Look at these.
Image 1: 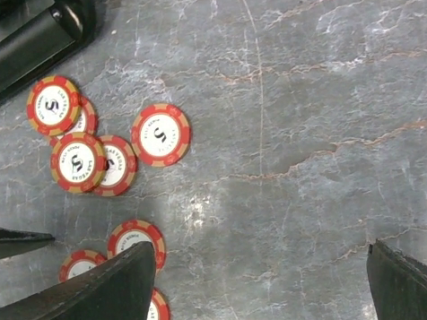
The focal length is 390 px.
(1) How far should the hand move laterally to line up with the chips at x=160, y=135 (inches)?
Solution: Left by 2.5 in.
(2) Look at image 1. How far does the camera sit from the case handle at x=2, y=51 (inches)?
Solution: ~9.5 in.
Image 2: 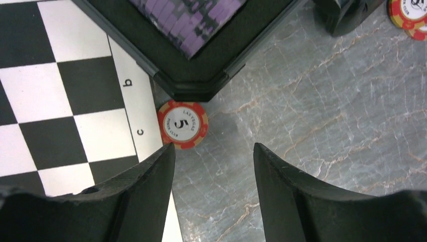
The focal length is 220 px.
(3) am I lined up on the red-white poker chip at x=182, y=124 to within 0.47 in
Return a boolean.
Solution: False
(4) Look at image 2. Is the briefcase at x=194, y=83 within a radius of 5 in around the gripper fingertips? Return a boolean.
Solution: True
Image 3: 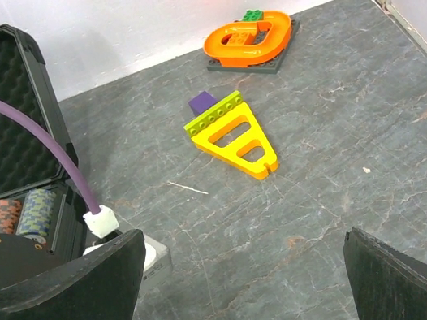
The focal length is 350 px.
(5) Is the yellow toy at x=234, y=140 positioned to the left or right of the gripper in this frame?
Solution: Left.
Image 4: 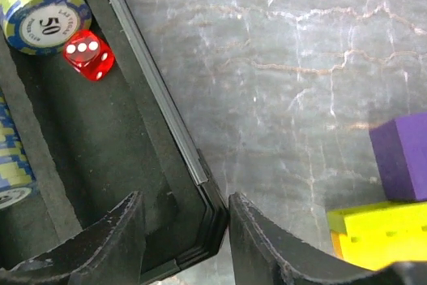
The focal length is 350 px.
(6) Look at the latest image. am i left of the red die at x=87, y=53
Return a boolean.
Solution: False
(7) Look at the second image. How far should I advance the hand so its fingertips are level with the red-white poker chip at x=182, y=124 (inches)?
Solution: ~0.9 in.
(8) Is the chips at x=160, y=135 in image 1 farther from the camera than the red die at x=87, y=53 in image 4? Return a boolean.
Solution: True
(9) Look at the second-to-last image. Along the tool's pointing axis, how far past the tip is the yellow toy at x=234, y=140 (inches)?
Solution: ~11.6 in.
